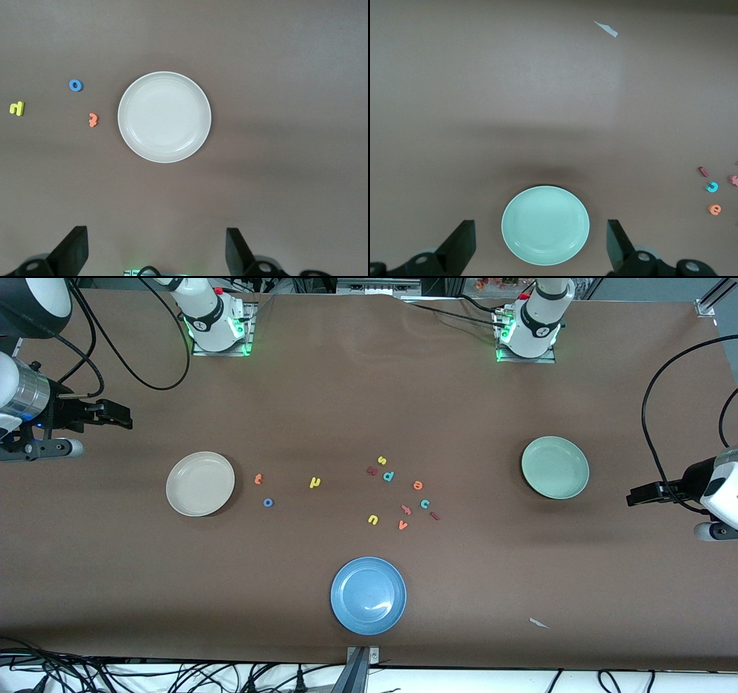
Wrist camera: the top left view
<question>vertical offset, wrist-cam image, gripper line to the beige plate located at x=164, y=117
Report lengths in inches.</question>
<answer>Up 3.3 inches</answer>
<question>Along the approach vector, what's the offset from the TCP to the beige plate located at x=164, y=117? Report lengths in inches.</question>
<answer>14.6 inches</answer>
